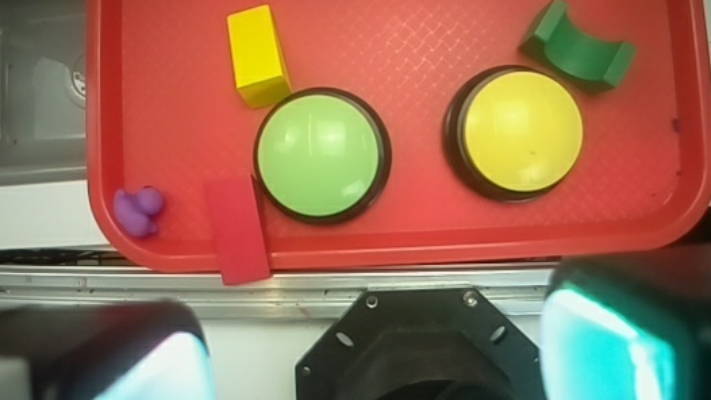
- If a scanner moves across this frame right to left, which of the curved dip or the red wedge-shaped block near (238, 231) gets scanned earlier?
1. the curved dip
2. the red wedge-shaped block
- 1
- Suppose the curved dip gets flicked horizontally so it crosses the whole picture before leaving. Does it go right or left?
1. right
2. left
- 2
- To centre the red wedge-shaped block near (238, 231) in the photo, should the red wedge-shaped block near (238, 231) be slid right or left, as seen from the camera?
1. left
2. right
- 2
